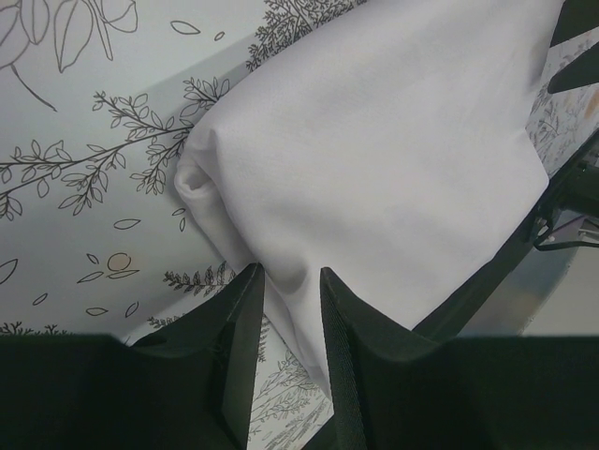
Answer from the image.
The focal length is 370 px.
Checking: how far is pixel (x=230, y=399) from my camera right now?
Its depth is about 7.6 centimetres.

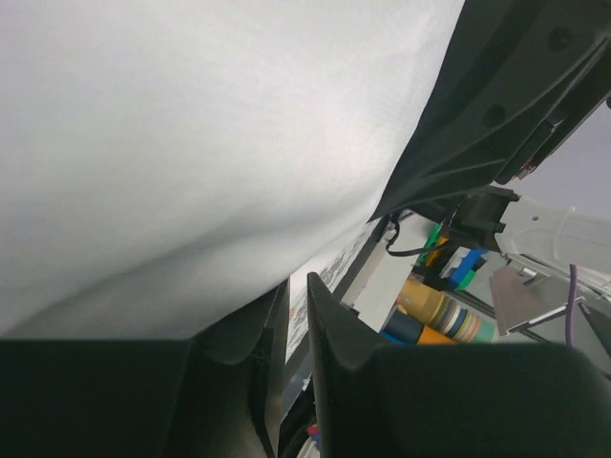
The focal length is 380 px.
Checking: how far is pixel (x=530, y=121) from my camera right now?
Its depth is about 16.8 centimetres.

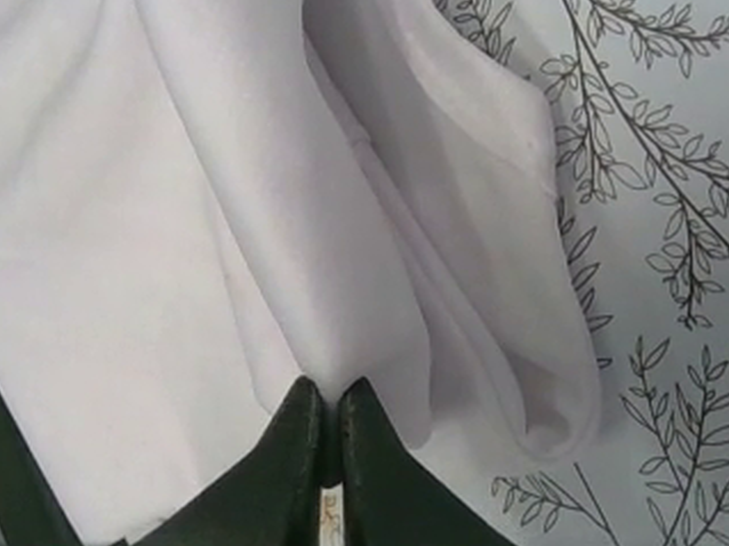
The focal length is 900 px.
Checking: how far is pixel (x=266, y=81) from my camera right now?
Its depth is about 14.4 centimetres.

